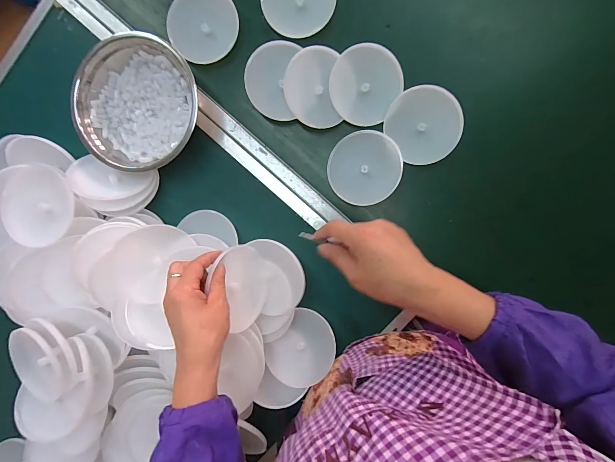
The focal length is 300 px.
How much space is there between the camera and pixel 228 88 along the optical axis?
49.5 centimetres

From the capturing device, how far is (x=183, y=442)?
28.4cm

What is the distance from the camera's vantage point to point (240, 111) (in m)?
0.495

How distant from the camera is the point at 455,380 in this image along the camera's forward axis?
0.277 metres

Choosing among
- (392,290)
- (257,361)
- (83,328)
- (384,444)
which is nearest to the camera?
(384,444)

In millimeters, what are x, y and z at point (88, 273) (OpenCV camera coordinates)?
(-293, 57, 408)

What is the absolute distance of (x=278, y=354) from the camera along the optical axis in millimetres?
480

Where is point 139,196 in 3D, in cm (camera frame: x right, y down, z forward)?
(-26.2, -5.4, 47.5)

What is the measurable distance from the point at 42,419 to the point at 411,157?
2.240ft

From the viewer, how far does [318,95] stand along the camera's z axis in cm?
46.6

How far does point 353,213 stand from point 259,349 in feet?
0.805

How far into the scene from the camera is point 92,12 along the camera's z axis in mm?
493

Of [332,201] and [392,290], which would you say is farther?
[332,201]

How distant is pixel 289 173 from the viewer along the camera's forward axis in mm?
494

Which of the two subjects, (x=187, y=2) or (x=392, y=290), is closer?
(x=392, y=290)

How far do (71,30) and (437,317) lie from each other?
2.265ft

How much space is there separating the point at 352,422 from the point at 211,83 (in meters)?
0.502

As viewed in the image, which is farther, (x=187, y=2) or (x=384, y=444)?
(x=187, y=2)

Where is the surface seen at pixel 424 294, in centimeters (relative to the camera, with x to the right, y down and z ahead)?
(10.3, 5.5, 26.8)

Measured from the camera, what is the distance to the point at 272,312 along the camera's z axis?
455 millimetres

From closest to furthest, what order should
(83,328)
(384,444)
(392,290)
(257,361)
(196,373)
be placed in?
(384,444) → (392,290) → (196,373) → (257,361) → (83,328)

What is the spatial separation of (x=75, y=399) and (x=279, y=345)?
29.4 centimetres

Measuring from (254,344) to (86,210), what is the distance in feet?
1.066
